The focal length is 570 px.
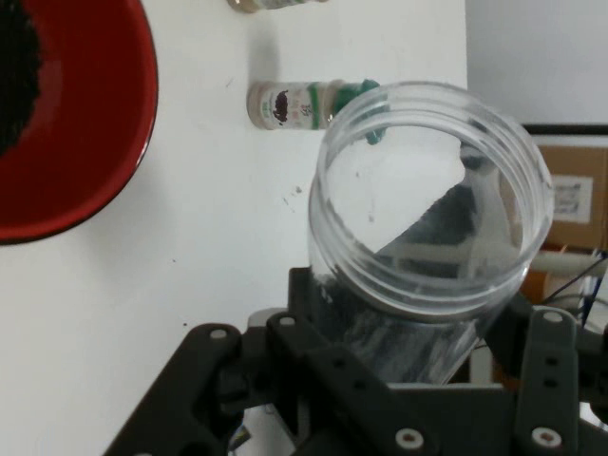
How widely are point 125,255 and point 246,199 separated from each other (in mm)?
115

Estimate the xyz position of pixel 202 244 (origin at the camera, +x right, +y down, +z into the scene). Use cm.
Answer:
(-7.4, 1.3, 42.0)

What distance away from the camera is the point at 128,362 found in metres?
0.38

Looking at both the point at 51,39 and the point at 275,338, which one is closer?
the point at 275,338

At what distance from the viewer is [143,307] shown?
38.3 cm

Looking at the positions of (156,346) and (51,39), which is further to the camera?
(156,346)

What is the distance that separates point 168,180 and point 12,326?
0.430 feet

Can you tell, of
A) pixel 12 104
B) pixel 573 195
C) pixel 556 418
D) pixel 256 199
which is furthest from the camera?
pixel 573 195

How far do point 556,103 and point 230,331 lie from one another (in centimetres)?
102.9

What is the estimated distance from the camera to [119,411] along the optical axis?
377 millimetres

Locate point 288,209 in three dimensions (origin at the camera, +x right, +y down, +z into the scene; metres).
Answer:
(-0.014, -0.016, 0.496)

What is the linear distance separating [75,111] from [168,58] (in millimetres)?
95

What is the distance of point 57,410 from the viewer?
341 millimetres

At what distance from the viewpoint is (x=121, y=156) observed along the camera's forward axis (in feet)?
0.96

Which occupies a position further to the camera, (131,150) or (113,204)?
(113,204)

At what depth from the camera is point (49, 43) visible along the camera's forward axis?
299 millimetres

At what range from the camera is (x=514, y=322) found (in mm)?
158

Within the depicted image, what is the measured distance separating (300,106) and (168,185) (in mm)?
110

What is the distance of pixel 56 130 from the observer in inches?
11.94

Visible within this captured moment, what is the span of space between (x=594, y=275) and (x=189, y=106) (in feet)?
2.89

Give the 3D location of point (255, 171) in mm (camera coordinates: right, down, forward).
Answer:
(-39, -45, 456)

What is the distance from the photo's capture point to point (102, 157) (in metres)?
0.29

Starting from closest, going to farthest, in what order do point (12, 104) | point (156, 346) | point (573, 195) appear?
point (12, 104) < point (156, 346) < point (573, 195)
